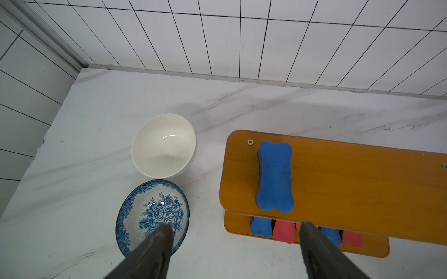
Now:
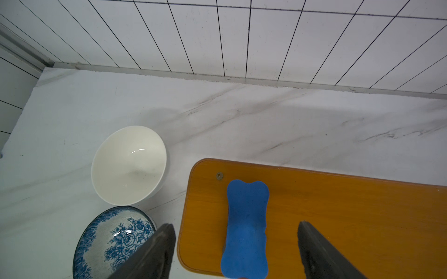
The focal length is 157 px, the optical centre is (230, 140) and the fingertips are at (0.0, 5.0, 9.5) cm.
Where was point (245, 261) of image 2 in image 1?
[276, 197]
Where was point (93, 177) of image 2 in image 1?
[133, 155]
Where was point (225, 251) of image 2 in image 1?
[260, 191]
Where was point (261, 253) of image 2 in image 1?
[288, 192]
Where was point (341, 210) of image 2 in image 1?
[347, 168]
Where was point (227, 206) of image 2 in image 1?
[259, 161]
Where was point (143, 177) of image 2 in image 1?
[171, 160]
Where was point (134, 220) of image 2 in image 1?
[164, 195]
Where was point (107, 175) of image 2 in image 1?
[143, 155]
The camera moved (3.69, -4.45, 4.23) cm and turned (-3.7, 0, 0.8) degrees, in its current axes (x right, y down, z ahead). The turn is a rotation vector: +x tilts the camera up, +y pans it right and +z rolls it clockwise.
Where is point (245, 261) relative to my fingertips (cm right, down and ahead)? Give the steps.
Match in image 1: (276, 197)
Lens distortion: small
Corrected for the turn = (276, 197) rotated by (3.7, 0, -0.8) degrees = (276, 185)
Disparity in y = 185 - 261 = -76 px
Pixels from centre = 185 - 140 = 45 px
Depth = (focal length * move down - pixels from centre * move ahead) / disparity = (157 * (-4.45) - 45 * 4.23) / (-76) = (-698.65 - 190.35) / (-76) = -889 / (-76) = 11.7 cm
Right of the camera ≈ 1.0 cm
Down from the camera ≈ 8.5 cm
Offset = (right, down, depth) - fingertips = (1.0, 8.5, 11.7) - (0.0, 5.0, 9.5) = (1.0, 3.5, 2.2) cm
Between the fingers? no
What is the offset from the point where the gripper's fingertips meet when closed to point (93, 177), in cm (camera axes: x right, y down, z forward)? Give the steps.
Match in image 1: (133, 155)
Lens distortion: small
Corrected for the turn = (133, 155) rotated by (3.7, 0, -0.8) degrees = (134, 146)
Disparity in x = 134 - 93 = 41 px
Pixels from centre = 134 - 230 = -96 px
Depth = (focal length * move right - pixels from centre * move ahead) / disparity = (157 * 3.69 - (-96) * 4.23) / 41 = (579.33 - (-406.08)) / 41 = 985.41 / 41 = 24.0 cm
Right of the camera ≈ -21.1 cm
Down from the camera ≈ 5.4 cm
Offset = (right, down, depth) - fingertips = (-21.1, 5.4, 24.0) - (0.0, 5.0, 9.5) = (-21.1, 0.4, 14.5) cm
Between the fingers? no
